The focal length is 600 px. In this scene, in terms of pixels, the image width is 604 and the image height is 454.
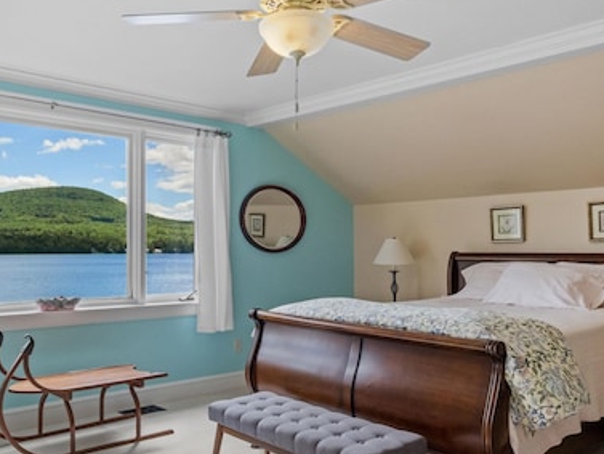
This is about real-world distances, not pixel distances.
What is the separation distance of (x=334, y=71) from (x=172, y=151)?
166cm

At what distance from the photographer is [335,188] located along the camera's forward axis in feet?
20.0

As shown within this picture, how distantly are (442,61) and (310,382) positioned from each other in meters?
2.18

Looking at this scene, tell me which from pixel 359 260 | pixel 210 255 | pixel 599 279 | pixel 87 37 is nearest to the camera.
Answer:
pixel 87 37

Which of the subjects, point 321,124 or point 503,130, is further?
point 321,124

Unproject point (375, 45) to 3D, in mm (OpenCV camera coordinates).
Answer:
(331, -814, 2746)

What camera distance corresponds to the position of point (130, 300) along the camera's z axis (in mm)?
4684

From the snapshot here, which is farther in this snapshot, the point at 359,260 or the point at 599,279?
the point at 359,260

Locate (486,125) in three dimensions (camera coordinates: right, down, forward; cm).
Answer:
(135, -74, 446)

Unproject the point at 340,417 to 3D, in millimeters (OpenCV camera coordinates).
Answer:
(178, 884, 2769)

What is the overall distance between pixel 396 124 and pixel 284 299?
6.28 feet

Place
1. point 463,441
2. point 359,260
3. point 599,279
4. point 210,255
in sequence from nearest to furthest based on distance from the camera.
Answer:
point 463,441, point 599,279, point 210,255, point 359,260

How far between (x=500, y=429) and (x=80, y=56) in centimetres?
315

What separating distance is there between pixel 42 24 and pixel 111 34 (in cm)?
35

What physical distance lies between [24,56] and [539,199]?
12.8 feet

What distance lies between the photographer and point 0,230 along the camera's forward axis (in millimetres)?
4158

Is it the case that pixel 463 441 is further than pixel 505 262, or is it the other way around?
pixel 505 262

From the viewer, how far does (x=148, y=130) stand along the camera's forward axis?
15.8ft

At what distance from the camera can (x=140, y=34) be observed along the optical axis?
3.36 metres

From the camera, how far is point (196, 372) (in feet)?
16.2

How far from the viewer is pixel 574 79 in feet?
12.3

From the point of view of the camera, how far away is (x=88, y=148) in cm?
457

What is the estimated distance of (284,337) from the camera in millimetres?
3573
